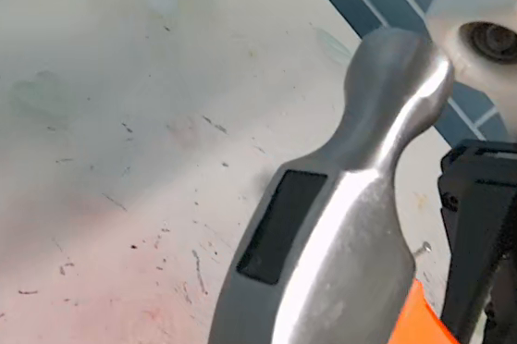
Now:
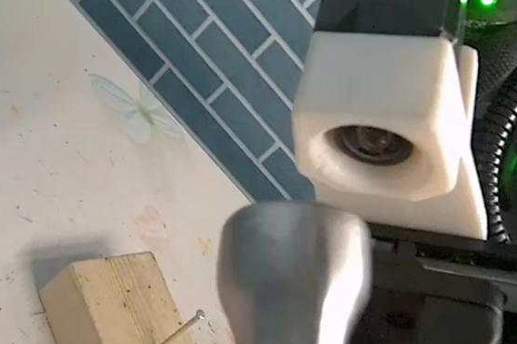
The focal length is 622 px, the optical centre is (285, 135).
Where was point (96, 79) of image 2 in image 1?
[320, 32]
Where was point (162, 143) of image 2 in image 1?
hidden
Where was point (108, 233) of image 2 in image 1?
hidden
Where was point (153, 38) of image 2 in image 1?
out of view
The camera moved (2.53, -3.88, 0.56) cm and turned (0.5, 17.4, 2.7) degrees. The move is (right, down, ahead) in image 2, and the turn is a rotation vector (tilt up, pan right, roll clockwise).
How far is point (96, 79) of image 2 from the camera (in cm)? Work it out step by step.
In image 1: (320, 32)
Lens distortion: small, but non-square pixels can throw off triangulation
Estimated depth ≈ 62.0 cm
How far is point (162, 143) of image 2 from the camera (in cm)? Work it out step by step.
In image 1: hidden, so can't triangulate
Estimated depth ≈ 64.2 cm
